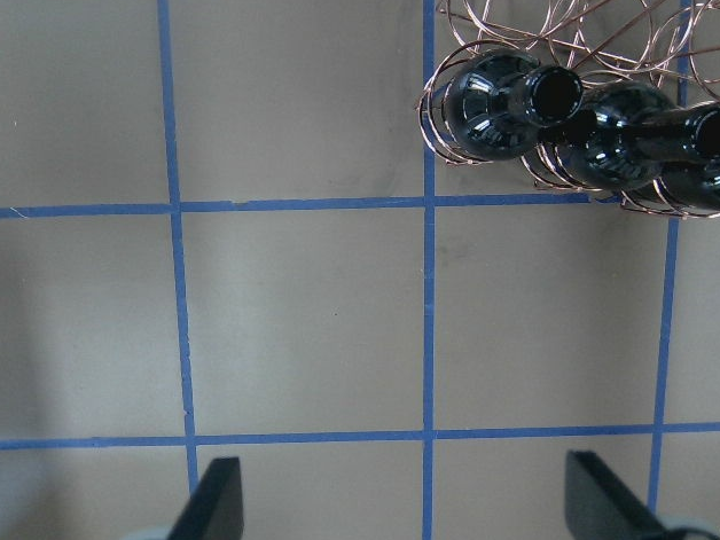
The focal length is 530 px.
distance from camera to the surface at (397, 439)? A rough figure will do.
550 millimetres.

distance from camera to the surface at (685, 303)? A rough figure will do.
529 millimetres.

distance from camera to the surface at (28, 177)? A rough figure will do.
508 millimetres.

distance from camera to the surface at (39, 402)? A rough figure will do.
543 millimetres.

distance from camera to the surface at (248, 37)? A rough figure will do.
488 millimetres.

